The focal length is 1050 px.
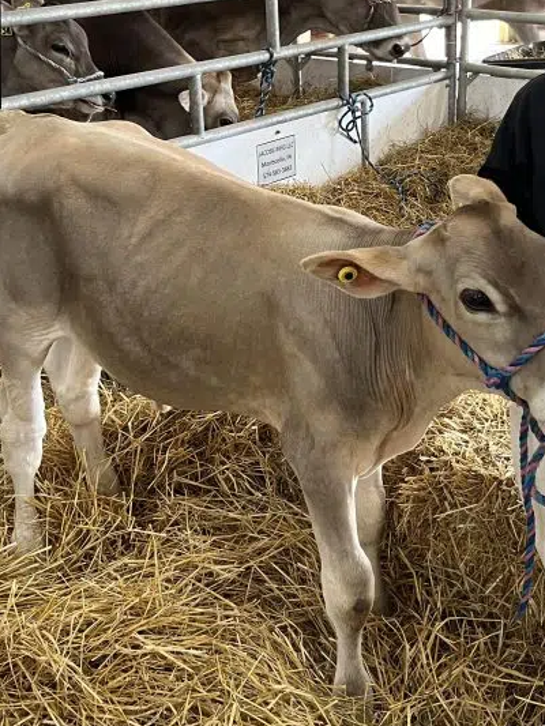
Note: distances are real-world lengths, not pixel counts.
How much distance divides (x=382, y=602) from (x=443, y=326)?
3.44ft

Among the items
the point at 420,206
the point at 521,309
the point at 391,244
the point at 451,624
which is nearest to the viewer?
the point at 521,309

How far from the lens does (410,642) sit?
110 inches

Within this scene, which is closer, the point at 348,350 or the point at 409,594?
the point at 348,350

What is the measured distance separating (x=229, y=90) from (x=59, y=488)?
352 cm

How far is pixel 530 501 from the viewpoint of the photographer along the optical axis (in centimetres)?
206

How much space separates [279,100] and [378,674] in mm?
5284

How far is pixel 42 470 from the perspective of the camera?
11.1 feet

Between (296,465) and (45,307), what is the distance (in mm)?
918

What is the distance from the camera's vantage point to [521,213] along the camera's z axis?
2167 millimetres

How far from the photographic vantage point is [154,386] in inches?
113

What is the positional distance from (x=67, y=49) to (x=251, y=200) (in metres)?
2.75

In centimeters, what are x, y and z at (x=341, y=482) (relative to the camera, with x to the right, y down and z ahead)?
(16, 27, 244)

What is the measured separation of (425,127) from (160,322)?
4.73 meters

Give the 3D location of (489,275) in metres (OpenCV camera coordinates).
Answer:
(0.40, -0.16, 1.92)

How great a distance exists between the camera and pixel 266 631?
8.95 ft

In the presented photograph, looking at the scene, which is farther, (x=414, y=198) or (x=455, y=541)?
(x=414, y=198)

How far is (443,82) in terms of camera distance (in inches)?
277

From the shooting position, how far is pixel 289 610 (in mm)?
2838

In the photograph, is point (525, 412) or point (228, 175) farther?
point (228, 175)

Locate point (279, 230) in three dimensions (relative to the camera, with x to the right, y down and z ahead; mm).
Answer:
(19, -326, 2564)

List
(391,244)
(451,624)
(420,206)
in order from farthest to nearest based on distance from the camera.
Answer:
(420,206)
(451,624)
(391,244)

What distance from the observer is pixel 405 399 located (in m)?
2.41
